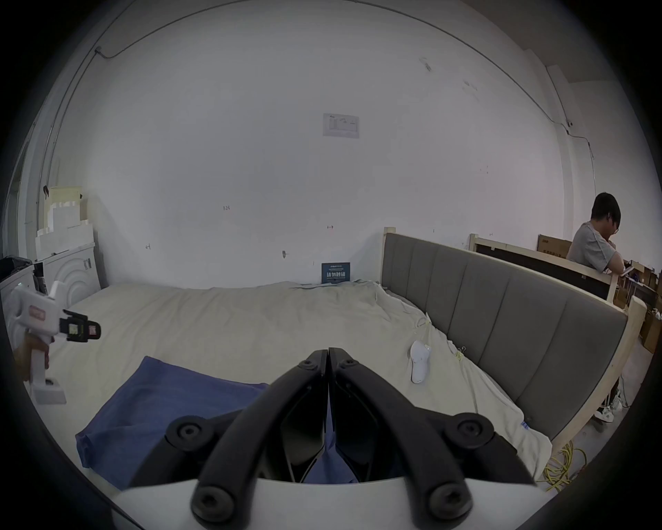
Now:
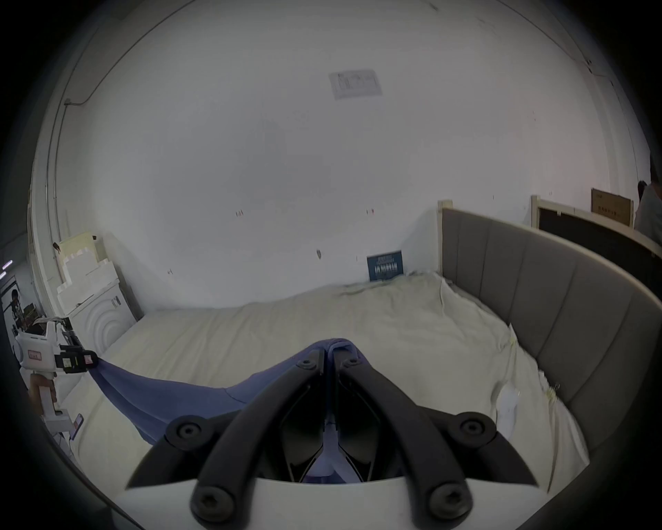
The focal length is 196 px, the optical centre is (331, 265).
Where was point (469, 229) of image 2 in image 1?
[402, 247]
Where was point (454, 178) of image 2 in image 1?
[401, 212]
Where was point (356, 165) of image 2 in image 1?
[326, 189]
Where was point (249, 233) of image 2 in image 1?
[229, 226]
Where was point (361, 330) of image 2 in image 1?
[310, 309]
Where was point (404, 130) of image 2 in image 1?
[369, 170]
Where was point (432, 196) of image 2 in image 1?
[381, 223]
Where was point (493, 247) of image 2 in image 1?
[416, 258]
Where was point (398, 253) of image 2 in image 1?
[347, 264]
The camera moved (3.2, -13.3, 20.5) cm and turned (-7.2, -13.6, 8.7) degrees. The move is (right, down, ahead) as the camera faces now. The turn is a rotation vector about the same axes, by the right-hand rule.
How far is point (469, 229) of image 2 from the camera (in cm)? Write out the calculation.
Same point in image 1: (402, 247)
Lens distortion: too large to triangulate
Estimated depth ≈ 57.1 cm
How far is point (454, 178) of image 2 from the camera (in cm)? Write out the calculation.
Same point in image 1: (401, 212)
Lens distortion: too large to triangulate
Estimated depth ≈ 79.3 cm
